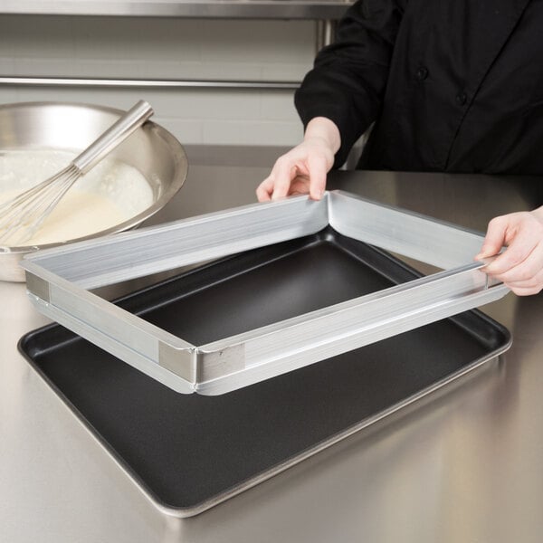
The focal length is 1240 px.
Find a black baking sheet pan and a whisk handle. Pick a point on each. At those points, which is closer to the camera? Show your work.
Black baking sheet pan: at (269, 408), depth: about 132.2 cm
Whisk handle: at (113, 136), depth: about 174.7 cm
Depths: 132.2 < 174.7
Closer: black baking sheet pan
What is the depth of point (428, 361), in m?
1.408
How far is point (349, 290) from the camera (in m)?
1.533
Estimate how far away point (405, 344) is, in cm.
143.5
